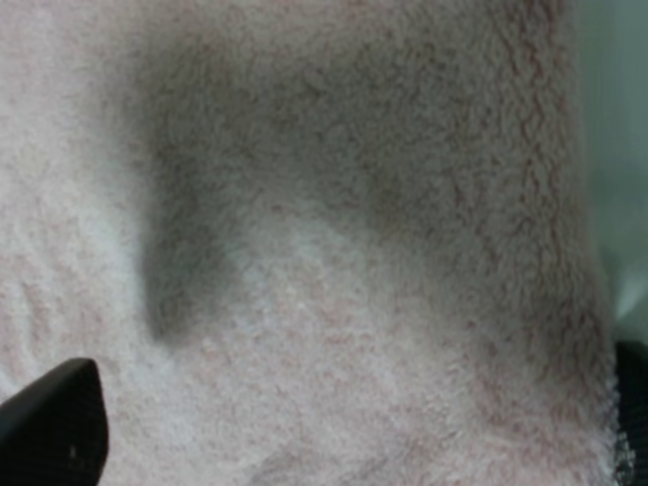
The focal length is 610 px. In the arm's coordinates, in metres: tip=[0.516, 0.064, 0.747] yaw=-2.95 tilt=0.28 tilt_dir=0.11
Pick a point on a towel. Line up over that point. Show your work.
Towel: pixel (300, 215)
Where the gripper would land: (346, 396)
Offset right in the image ~ -0.008 m
Offset up in the image ~ 0.037 m
Image right, in the arm's axes = (cos(yaw), sin(yaw)) = (cos(-2.95), sin(-2.95)) = (-0.982, -0.190)
Image up, in the arm's axes = (-sin(yaw), cos(yaw)) = (0.190, -0.982)
Move = offset right * image right + offset up * image up = -0.008 * (-0.982, -0.190) + 0.037 * (0.190, -0.982) = (0.015, -0.035) m
Target = tip + move = (0.516, 0.064) + (0.015, -0.035) = (0.531, 0.029) m
Distance to move = sqrt(0.015**2 + (-0.035)**2) = 0.038 m
Lined up before moving (within 0.02 m)? 0.038 >= 0.02, so no
